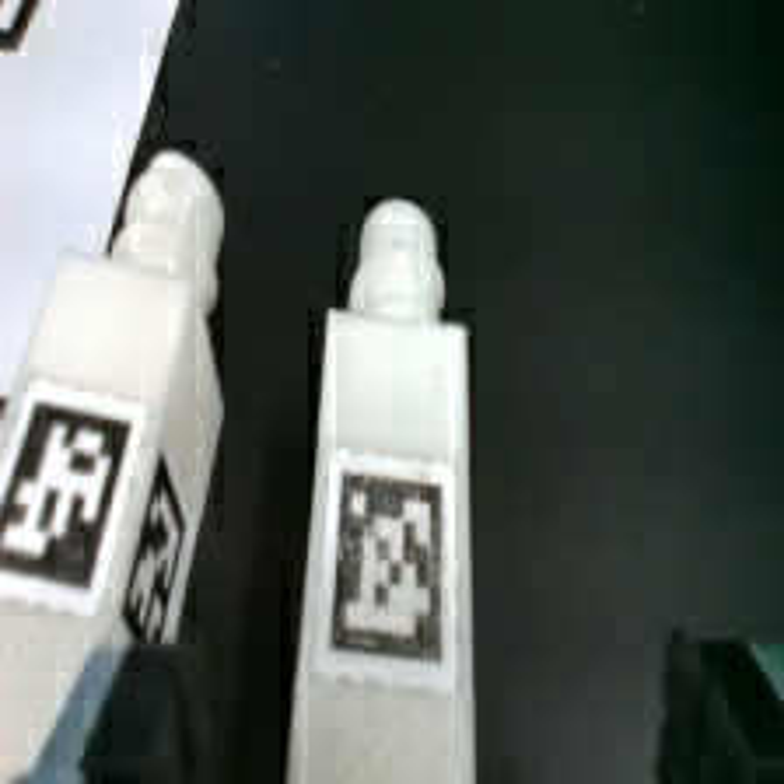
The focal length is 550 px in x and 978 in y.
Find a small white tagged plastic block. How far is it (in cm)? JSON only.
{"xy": [386, 673], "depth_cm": 9.3}
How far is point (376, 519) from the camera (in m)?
0.10
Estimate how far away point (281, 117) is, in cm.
18.3
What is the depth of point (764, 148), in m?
0.19
